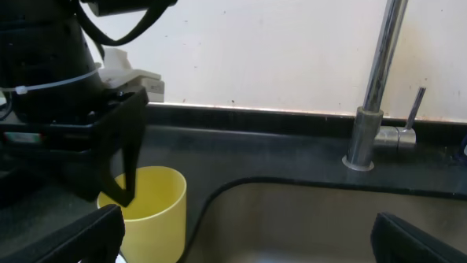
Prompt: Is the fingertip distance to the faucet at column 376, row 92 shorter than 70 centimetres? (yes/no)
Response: Yes

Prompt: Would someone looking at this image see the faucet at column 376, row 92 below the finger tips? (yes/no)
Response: No

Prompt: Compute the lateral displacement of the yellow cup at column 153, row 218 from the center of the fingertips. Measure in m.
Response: Left: 0.079 metres

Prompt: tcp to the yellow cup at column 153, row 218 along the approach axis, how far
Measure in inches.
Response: Approximately 2.9 inches

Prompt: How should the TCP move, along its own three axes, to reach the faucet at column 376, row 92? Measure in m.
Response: Right: 0.174 metres, down: 0.048 metres, forward: 0.281 metres

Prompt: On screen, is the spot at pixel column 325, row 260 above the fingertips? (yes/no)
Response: No

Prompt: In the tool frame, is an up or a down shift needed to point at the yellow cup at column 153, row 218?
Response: Down

